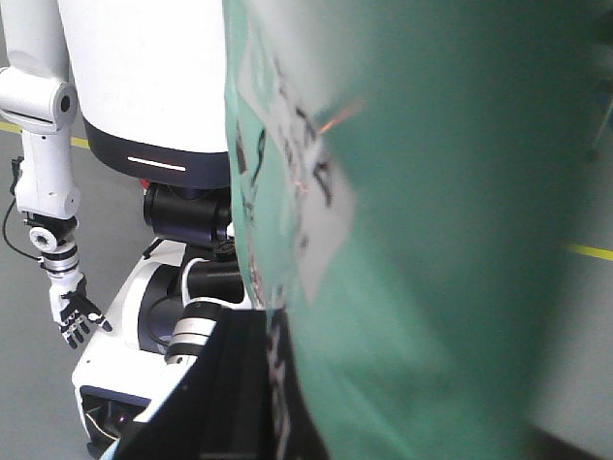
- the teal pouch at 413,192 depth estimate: 4.5 inches.
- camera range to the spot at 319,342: 3.5 inches.
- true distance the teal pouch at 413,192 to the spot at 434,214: 0.3 inches.
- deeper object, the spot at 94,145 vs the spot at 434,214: The spot at 94,145.
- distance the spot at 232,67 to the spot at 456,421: 4.3 inches.
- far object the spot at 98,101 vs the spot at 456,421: The spot at 98,101.
